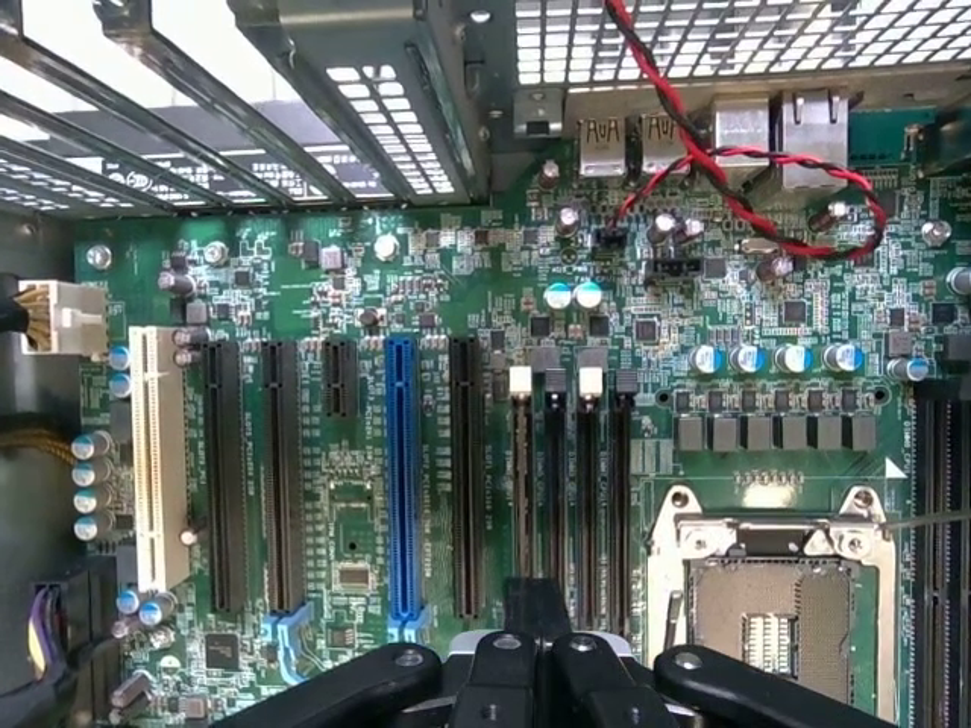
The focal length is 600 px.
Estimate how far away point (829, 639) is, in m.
0.188
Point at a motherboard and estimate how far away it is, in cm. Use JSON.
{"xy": [358, 416], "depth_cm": 19.8}
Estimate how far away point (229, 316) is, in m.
0.201
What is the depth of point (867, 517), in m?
0.185
